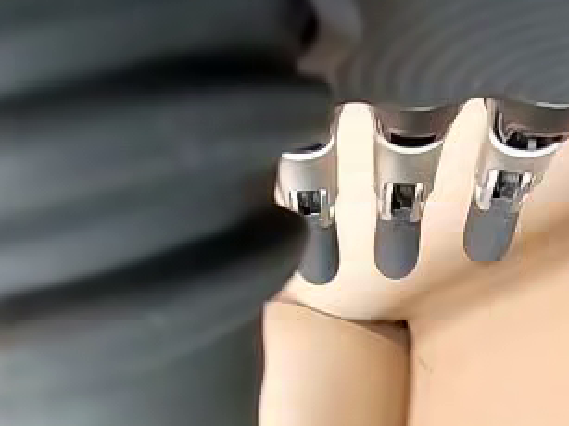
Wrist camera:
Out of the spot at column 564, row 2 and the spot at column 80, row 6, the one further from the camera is the spot at column 564, row 2.
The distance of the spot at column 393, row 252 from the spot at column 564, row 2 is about 12.1 cm.
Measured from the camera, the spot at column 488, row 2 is 6.8 cm away.
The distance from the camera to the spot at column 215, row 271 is 5.8 cm.
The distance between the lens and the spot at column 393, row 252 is 18.4 cm.
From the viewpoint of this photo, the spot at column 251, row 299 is 6.1 cm away.
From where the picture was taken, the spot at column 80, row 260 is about 5.3 cm away.
